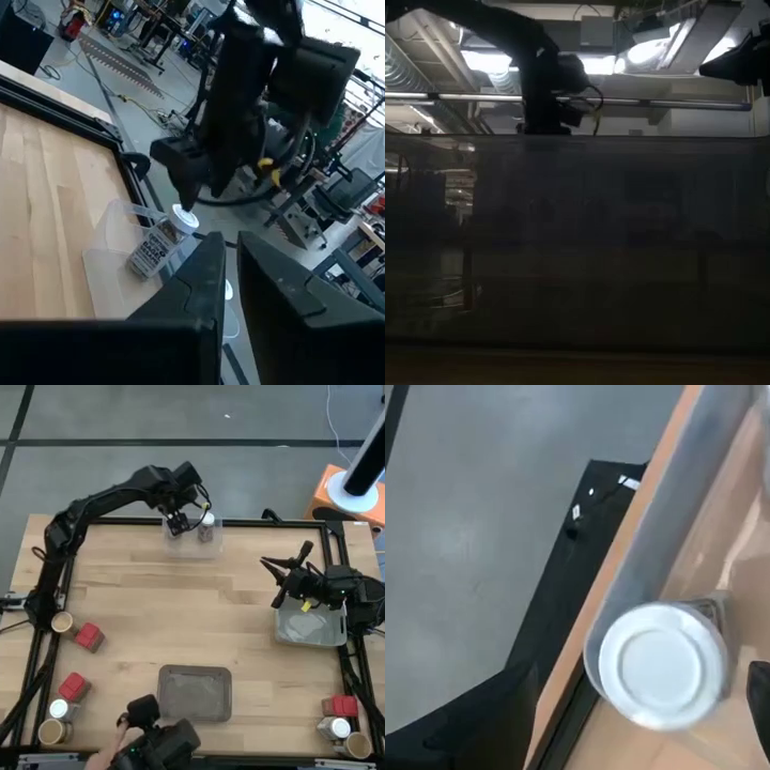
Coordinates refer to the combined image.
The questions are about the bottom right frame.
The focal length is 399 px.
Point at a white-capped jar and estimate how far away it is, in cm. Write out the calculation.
Pixel: (661, 666)
Endpoints: (598, 674), (731, 658)
Span in the image = √((731 - 598)² + (674 - 658)²) = 134 px
Physical span ≈ 4.6 cm
Depth = focal length · physical span / span in the image = 399 · 4.6 / 134 = 13.7 cm
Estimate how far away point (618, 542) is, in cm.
23.7
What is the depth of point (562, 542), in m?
0.64
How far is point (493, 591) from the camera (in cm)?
125.4
